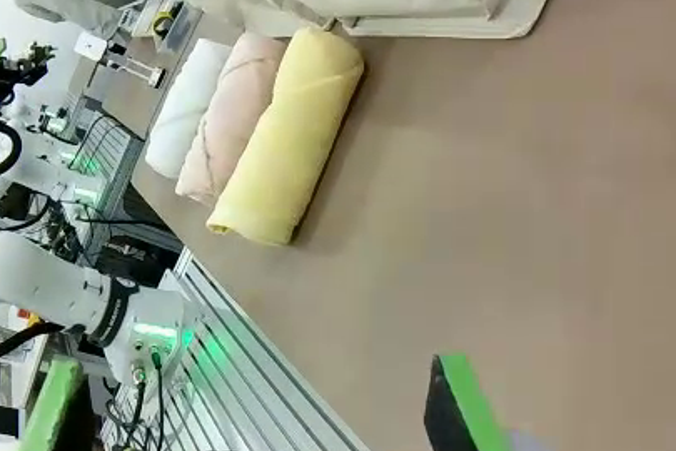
Would you mind estimating how wide the yellow towel is?
=> About 0.071 metres across.
How long would the yellow towel be if I held it up to a ruler?
=> Maybe 0.210 metres.
